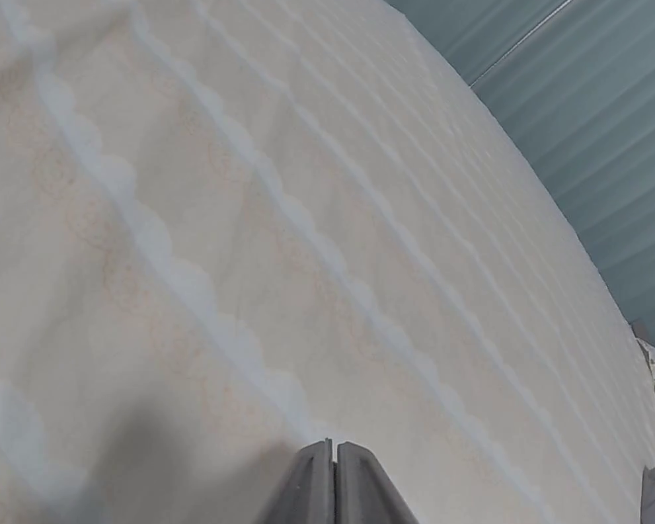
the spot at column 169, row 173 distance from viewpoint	5.8 in
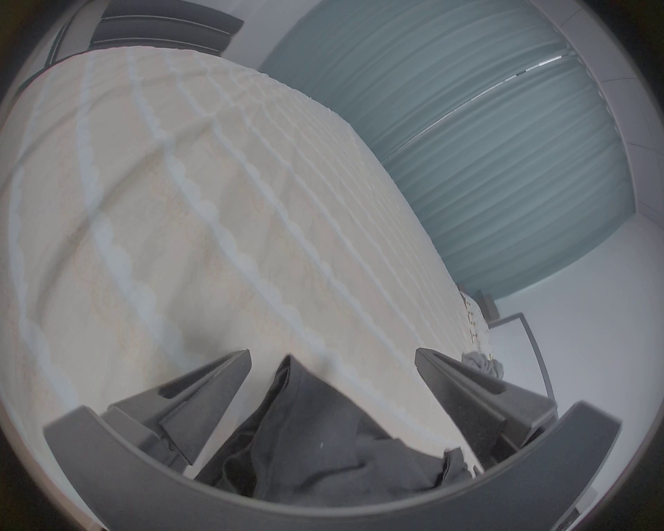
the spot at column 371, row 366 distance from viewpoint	7.5 in
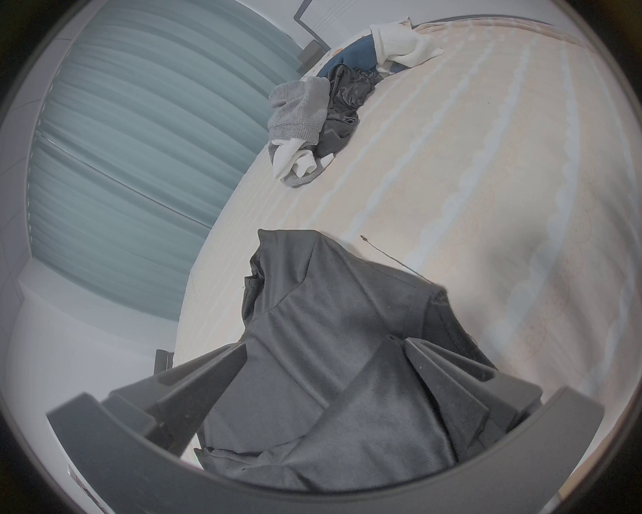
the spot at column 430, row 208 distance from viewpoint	5.1 in
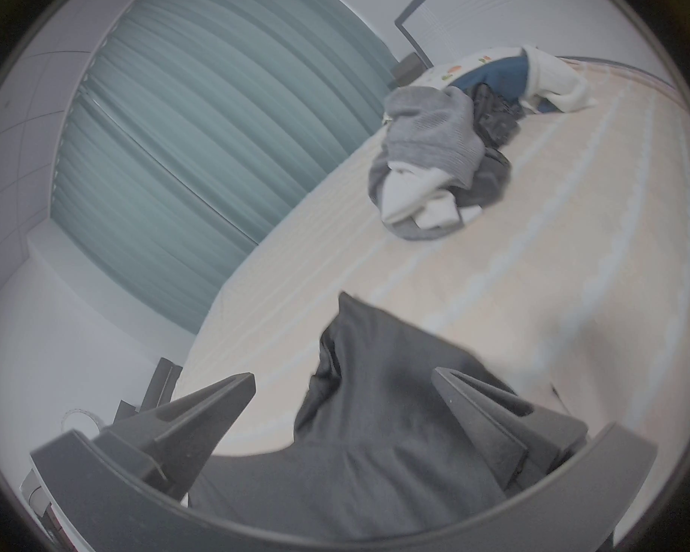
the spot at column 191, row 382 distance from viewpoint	23.0 in
